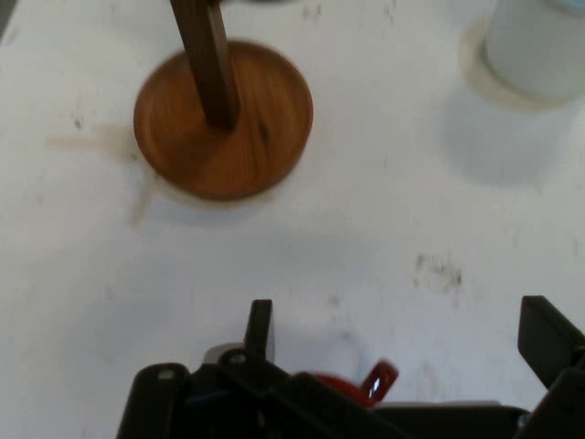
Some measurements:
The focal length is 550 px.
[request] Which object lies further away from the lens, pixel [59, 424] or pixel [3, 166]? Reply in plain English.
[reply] Comparing pixel [59, 424] with pixel [3, 166], the object at greater depth is pixel [3, 166].
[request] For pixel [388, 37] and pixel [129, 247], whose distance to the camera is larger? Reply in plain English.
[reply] Out of pixel [388, 37] and pixel [129, 247], the one further from the camera is pixel [388, 37].
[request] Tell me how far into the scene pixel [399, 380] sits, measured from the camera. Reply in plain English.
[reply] The distance from the camera to pixel [399, 380] is 373 millimetres.
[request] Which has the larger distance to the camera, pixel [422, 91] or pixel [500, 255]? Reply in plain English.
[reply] Of pixel [422, 91] and pixel [500, 255], the one with the larger depth is pixel [422, 91].
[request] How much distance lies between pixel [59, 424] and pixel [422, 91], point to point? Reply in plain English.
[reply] Between pixel [59, 424] and pixel [422, 91], the distance is 376 millimetres.
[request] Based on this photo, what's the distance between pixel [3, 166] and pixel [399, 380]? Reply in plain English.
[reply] Taking depth into account, pixel [3, 166] and pixel [399, 380] are 359 millimetres apart.
